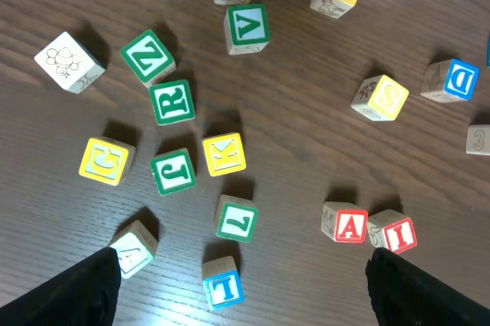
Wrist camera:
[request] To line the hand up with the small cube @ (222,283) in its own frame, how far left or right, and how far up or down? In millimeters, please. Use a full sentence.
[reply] Aligning the claw with the small cube @ (222,283) in the end effector's frame takes 16 mm to the left and 129 mm down.
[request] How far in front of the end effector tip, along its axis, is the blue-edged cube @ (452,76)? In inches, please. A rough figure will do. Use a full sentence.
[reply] Moving straight along its axis, the tool tip reaches the level of the blue-edged cube @ (452,76) after 8 in.
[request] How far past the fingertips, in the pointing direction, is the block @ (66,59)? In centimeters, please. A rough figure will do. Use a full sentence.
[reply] Only counting the approach direction, the block @ (66,59) is forward of the fingertip plane by 15 cm.
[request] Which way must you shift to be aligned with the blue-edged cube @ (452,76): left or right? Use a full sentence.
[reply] Relative to the end effector, the blue-edged cube @ (452,76) falls on the right.
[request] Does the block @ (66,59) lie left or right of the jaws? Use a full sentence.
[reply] For alignment with the block @ (66,59), the direction of travel is left.
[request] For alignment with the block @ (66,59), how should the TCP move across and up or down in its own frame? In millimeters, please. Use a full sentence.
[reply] The sideways and vertical offset from the gripper's axis to the block @ (66,59) is 125 mm to the left and 43 mm up.
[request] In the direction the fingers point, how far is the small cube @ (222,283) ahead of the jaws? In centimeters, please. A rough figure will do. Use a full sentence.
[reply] Moving straight along its axis, the tool tip reaches the level of the small cube @ (222,283) after 11 cm.
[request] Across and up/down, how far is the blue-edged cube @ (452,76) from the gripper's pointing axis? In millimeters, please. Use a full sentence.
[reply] In the end effector's frame, pointing the fingers straight at the blue-edged cube @ (452,76) calls for a shift of 185 mm to the right and 23 mm up.
